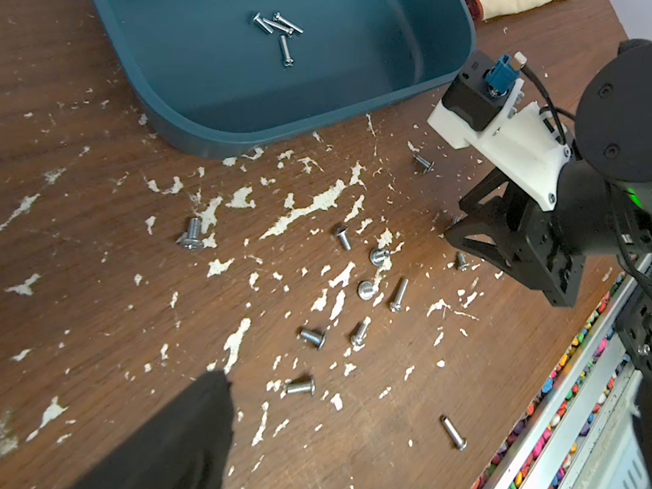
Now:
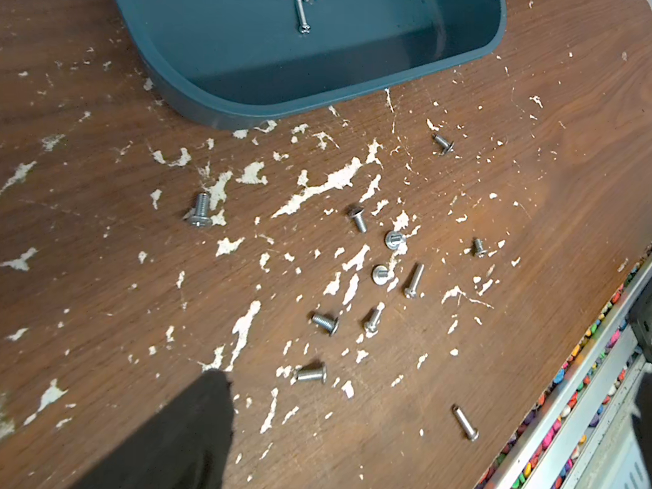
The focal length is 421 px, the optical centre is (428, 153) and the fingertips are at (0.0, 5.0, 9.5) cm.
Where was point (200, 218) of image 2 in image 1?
[192, 241]
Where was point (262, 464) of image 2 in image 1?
[254, 476]
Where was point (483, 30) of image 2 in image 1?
[456, 54]
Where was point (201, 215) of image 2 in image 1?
[192, 238]
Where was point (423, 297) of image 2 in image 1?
[408, 311]
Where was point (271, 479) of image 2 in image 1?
out of view
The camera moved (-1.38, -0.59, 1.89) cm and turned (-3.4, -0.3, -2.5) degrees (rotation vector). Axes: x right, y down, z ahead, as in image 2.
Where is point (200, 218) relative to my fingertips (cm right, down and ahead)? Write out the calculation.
In image 1: (192, 241)
Lens distortion: small, but non-square pixels can throw off triangulation
Estimated depth ≈ 22.3 cm
Right of the camera ≈ -12.1 cm
Down from the camera ≈ 3.2 cm
From the fingertips = (right, down, depth) − fingertips = (-12.1, 3.2, 22.3) − (0.0, 5.0, 9.5) = (-12.1, -1.8, 12.8) cm
If I closed now, would that point be between the fingertips? no
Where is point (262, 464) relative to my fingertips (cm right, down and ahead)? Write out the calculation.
In image 1: (254, 476)
Lens distortion: small
With the camera's turn undone = (254, 476) rotated by (3.4, 0.3, 2.5) degrees = (251, 430)
Disparity in y = 430 − 464 = -34 px
Pixels from centre = 430 − 153 = 277 px
Depth = (focal length × move down − pixels from centre × move ahead) ÷ disparity = (421 × (-0.59) − 277 × 1.89) ÷ (-34) = (-248.39 − 523.53) ÷ (-34) = -771.92 ÷ (-34) = 22.7 cm
Right of the camera ≈ -9.0 cm
Down from the camera ≈ 15.7 cm
From the fingertips = (right, down, depth) − fingertips = (-9.0, 15.7, 22.7) − (0.0, 5.0, 9.5) = (-9.0, 10.7, 13.2) cm
If I closed now, would that point be between the fingertips? no
